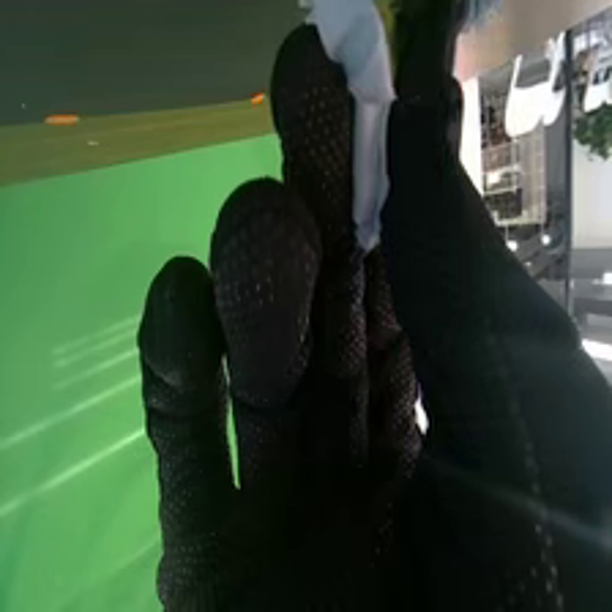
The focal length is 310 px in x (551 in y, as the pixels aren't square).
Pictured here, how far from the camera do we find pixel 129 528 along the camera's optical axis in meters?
1.06

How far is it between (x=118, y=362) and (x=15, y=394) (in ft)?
0.88

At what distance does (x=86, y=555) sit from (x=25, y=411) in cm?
31.9

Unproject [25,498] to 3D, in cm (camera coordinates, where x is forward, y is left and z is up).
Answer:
(94.2, 86.9, -33.7)

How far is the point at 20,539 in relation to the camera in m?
0.94

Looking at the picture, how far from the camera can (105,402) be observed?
3.348ft

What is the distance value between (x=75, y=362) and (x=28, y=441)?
17.7cm

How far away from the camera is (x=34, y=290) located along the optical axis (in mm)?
913

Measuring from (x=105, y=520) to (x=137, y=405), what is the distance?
0.768 feet

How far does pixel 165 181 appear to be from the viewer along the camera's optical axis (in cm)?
106.5

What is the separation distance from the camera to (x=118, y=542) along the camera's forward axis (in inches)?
41.18

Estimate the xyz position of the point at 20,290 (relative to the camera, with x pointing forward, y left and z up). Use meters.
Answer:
(0.899, 0.847, 0.021)

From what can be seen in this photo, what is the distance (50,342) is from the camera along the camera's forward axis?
943mm

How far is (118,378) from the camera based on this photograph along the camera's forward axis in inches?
40.84

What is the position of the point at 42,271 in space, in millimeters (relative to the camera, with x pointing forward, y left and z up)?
(918, 800, 54)

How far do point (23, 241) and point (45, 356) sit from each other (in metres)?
0.20

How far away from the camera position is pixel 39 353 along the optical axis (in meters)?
0.93

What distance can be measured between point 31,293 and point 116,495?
0.44 m
